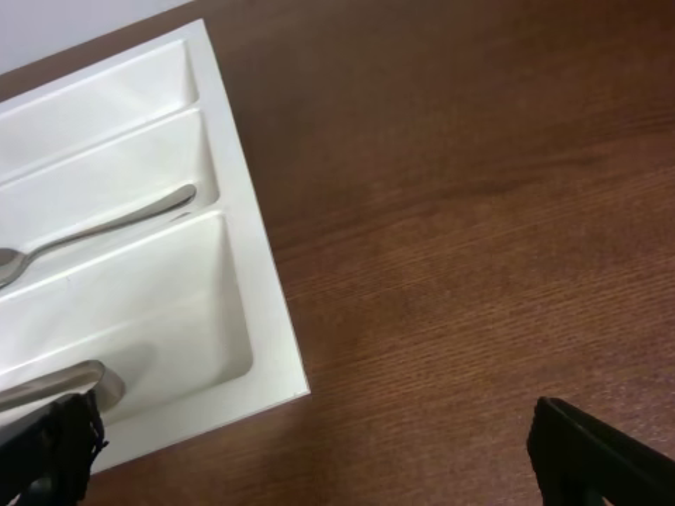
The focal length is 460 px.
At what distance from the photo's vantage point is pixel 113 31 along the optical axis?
0.526m

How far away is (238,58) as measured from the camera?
42.0cm

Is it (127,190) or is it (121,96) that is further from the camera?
(121,96)

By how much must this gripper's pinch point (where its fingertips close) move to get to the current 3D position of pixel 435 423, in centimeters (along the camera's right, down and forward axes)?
(4.8, 3.8, 10.2)

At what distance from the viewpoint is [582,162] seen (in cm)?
26.5

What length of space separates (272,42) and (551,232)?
1.031ft

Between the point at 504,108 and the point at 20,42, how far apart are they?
546 millimetres

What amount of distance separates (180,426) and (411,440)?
0.312ft

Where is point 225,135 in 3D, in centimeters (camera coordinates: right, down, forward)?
(-6.6, -6.9, 26.3)

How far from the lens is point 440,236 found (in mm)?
253

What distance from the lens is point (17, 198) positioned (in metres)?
0.296

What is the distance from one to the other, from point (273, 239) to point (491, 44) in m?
0.227

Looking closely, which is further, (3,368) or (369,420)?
(3,368)

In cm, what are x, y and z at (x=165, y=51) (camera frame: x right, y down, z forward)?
(-13.7, -16.1, 35.2)

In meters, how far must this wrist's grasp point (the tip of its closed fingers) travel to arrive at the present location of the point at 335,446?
0.115

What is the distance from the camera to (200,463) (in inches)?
8.07

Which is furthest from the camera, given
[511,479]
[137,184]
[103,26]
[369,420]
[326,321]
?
[103,26]

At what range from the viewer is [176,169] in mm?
314

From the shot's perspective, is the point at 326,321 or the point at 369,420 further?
the point at 326,321

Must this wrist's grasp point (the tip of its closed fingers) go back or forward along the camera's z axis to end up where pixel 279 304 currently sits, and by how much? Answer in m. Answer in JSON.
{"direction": "forward", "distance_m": 0.087}

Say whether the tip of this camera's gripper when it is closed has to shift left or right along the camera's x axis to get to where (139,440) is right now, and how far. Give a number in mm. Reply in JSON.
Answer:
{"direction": "left", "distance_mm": 64}

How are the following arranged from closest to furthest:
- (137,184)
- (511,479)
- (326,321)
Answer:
(511,479), (326,321), (137,184)

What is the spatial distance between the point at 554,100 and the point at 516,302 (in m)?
0.154

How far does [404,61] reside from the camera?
0.360 metres

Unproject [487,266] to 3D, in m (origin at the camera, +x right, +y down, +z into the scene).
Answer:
(0.076, 0.007, 0.237)

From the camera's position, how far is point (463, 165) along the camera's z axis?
0.282 metres

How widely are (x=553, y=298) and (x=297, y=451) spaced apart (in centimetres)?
13.7
